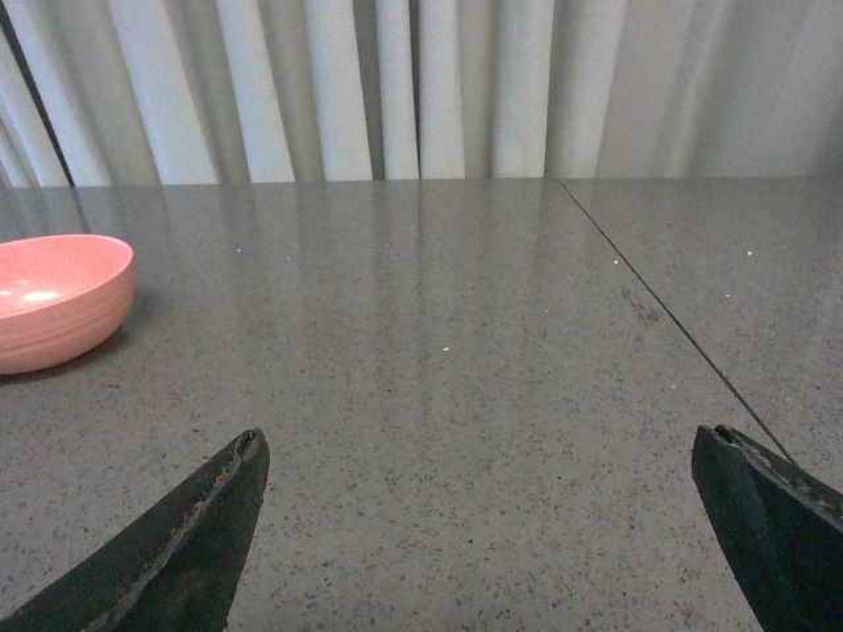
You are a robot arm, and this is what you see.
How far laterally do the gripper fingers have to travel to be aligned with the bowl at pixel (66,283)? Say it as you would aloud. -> Twenty-eight centimetres to the left
